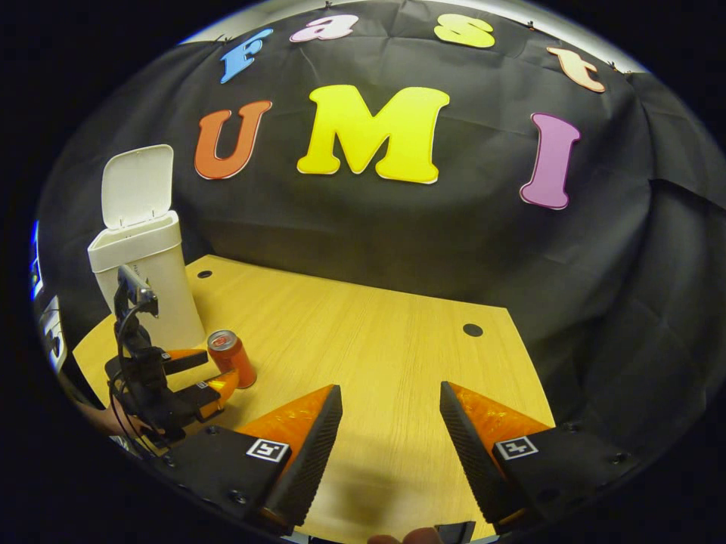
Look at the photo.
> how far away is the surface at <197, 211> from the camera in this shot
Looks like 676 millimetres.
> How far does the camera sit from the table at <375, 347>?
Somewhere near 496 millimetres.
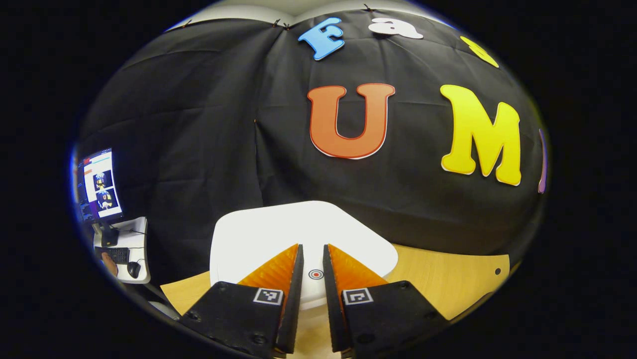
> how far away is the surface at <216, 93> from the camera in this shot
Looks like 467 millimetres.
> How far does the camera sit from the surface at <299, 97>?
Somewhere near 520 millimetres.
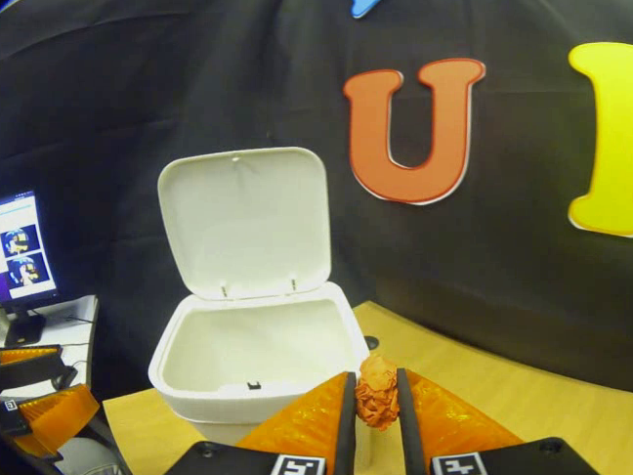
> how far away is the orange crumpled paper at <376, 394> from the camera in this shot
Looks like 117 millimetres.
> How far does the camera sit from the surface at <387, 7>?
Somewhere near 433 millimetres.
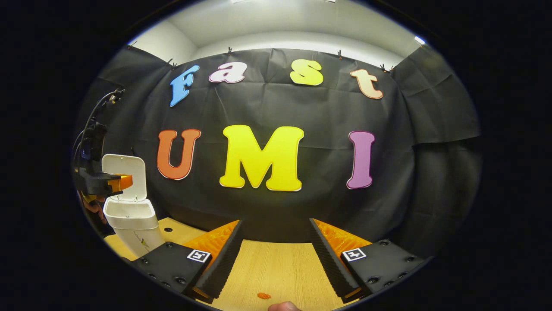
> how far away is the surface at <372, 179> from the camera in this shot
Looks like 519 millimetres.
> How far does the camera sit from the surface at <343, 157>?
Somewhere near 518 millimetres.
